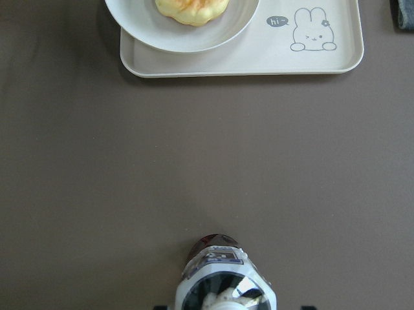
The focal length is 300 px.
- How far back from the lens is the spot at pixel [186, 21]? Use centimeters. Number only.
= 36.8
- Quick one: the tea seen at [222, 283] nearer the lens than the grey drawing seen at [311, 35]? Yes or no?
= Yes
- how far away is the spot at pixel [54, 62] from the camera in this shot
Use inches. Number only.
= 15.2
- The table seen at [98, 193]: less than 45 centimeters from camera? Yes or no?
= Yes
